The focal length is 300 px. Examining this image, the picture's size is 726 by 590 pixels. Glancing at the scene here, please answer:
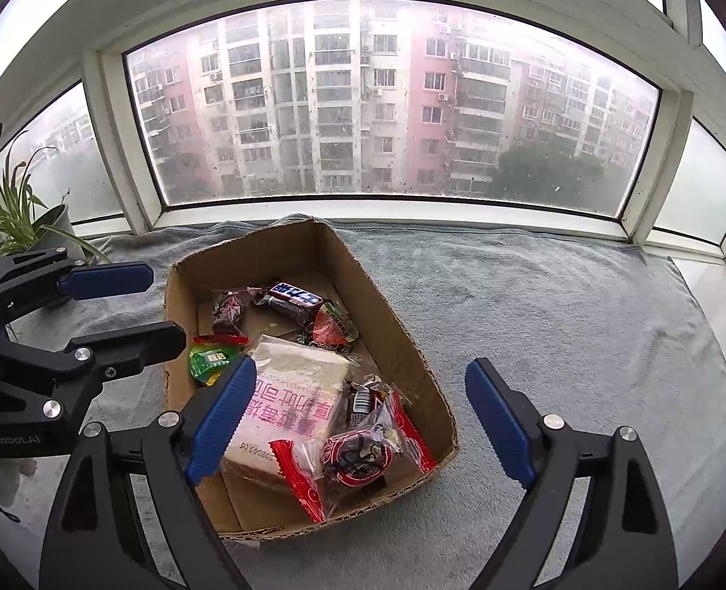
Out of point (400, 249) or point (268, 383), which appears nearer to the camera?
point (268, 383)

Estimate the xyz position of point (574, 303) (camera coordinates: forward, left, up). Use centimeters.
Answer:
(29.6, -25.7, -1.4)

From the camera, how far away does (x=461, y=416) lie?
219 mm

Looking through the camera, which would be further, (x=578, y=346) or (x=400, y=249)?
(x=400, y=249)

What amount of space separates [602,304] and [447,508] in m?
0.309

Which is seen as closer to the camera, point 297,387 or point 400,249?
point 297,387

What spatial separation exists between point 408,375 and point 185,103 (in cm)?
42.6

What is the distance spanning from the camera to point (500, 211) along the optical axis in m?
0.398

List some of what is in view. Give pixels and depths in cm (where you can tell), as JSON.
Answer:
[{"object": "dark chocolate bar", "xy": [291, 300], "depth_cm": 26.8}, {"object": "large window", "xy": [386, 100]}, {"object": "shallow cardboard box", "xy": [405, 355], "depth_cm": 20.7}, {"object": "potted spider plant", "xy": [23, 216]}, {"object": "green candy", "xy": [209, 360], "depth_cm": 21.7}, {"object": "grey blanket", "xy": [550, 312], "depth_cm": 28.9}]

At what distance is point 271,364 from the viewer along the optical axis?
8.10 inches

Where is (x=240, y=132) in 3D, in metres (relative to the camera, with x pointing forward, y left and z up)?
(0.333, 0.164, 0.216)

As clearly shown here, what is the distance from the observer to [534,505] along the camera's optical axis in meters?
0.044

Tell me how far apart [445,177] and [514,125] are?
0.127m

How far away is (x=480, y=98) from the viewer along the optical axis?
29.4 cm

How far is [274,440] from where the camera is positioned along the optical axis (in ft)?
0.544

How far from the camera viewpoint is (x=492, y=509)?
0.163 metres

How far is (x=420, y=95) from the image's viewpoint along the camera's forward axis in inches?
11.81

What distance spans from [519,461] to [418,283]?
10.42 inches
